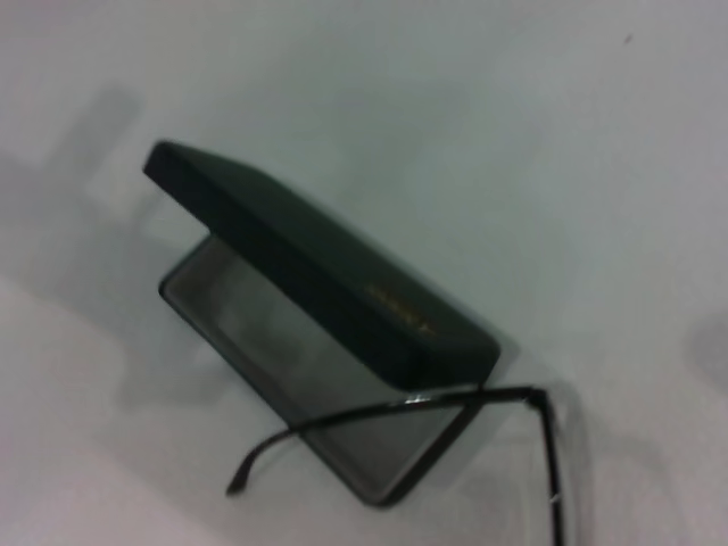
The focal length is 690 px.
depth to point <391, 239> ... 33.7 centimetres
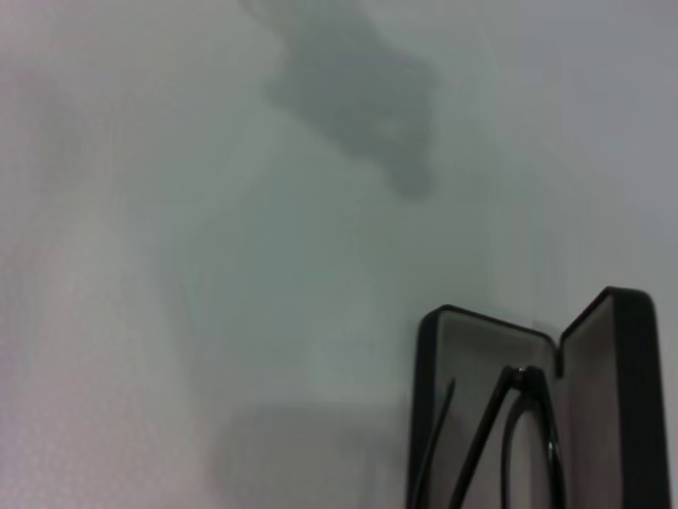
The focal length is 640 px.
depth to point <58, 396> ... 21.6 centimetres
